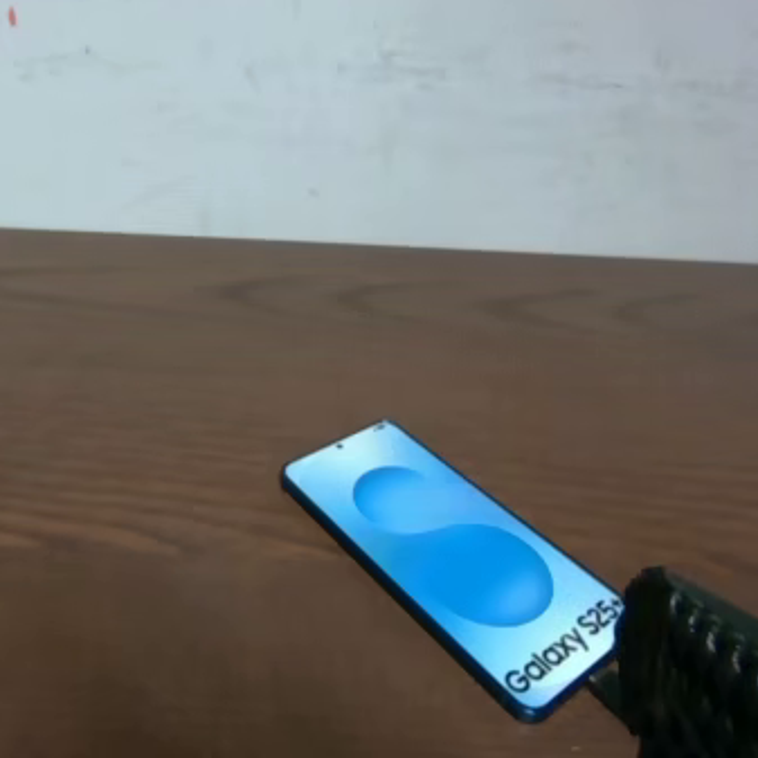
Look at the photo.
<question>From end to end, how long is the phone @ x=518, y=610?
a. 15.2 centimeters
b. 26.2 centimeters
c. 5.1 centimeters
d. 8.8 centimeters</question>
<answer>a.</answer>
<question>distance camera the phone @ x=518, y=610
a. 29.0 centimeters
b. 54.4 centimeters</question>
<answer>a.</answer>
